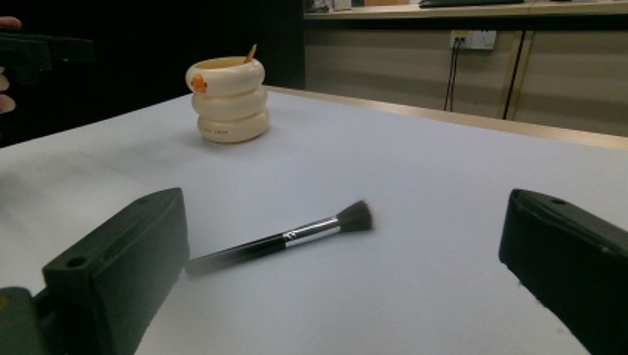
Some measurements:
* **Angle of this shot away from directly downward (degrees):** 60
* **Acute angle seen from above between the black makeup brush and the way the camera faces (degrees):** 75
